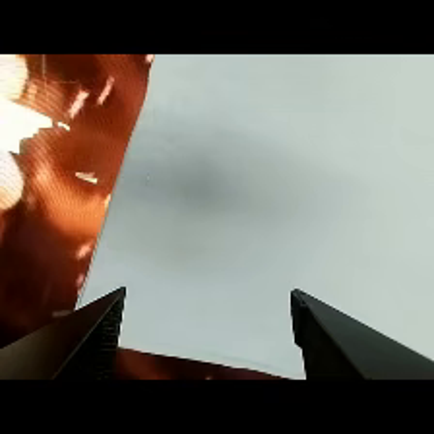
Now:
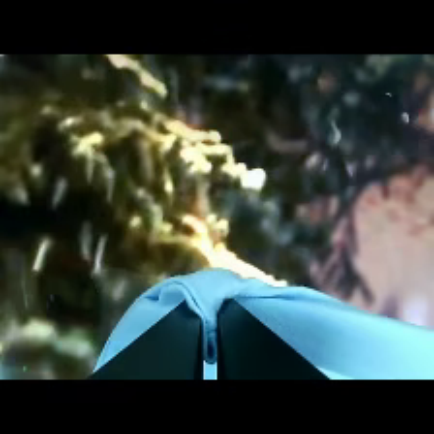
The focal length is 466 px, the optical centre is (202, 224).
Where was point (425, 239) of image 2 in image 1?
out of view
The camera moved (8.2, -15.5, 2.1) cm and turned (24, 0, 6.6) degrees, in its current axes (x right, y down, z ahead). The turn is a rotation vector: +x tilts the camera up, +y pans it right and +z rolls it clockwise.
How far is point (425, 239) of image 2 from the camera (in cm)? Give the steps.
Same point in image 1: out of view, so can't triangulate
Depth by eye ≈ 36.3 cm
